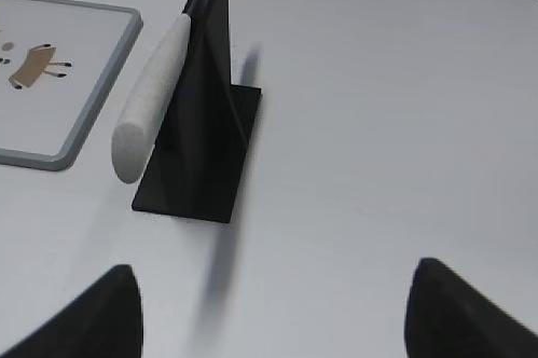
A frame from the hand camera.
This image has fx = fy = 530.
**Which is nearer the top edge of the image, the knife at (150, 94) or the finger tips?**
The knife at (150, 94)

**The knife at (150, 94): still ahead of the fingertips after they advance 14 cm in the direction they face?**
Yes

